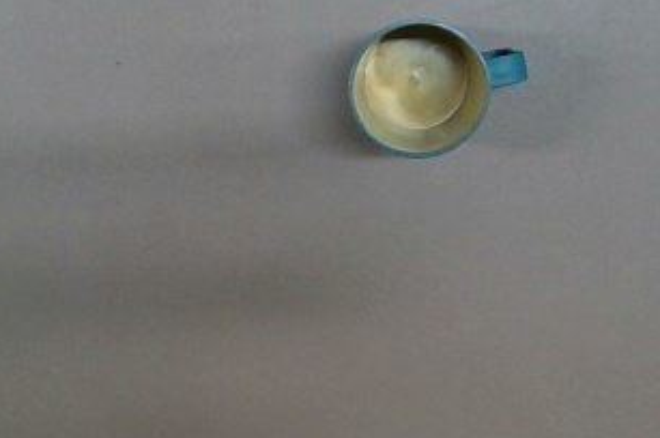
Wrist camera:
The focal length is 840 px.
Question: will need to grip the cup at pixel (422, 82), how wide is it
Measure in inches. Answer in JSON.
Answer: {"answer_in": 3.7}

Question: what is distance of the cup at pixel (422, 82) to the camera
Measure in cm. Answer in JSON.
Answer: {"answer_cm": 58.2}

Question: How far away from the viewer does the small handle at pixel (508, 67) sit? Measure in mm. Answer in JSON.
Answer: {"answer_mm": 555}

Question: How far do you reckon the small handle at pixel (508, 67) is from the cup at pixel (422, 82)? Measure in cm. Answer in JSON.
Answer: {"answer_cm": 6.2}

